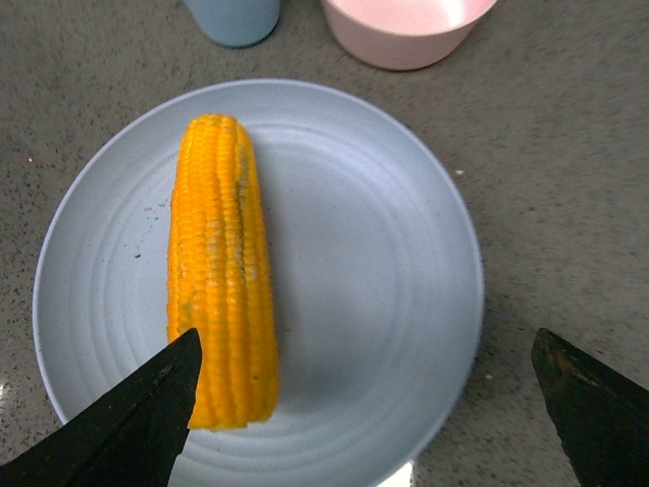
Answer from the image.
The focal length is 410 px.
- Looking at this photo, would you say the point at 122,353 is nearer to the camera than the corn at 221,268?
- No
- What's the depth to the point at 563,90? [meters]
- I'd estimate 0.262 meters.
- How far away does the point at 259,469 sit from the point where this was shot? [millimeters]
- About 192 millimeters from the camera.
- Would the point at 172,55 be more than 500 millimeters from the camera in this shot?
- No
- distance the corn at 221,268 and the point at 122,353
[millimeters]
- roughly 84 millimeters
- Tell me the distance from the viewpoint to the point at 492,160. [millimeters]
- Roughly 248 millimeters from the viewpoint.
